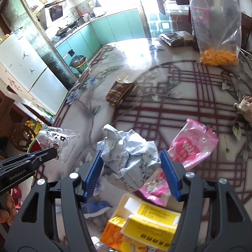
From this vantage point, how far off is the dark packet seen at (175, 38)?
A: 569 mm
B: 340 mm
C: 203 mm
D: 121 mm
B: 340 mm
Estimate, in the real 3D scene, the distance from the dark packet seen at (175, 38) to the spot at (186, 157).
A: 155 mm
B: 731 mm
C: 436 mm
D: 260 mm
C: 436 mm
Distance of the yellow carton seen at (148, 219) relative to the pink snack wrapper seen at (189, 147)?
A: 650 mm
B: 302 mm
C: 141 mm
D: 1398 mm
C: 141 mm
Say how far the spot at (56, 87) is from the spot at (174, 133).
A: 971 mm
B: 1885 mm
B: 1885 mm
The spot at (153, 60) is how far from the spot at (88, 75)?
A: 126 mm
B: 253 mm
B: 253 mm
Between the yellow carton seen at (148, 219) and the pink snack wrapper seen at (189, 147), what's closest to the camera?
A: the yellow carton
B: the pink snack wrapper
A: the yellow carton
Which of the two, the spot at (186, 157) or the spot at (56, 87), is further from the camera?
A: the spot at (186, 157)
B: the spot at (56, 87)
B: the spot at (56, 87)
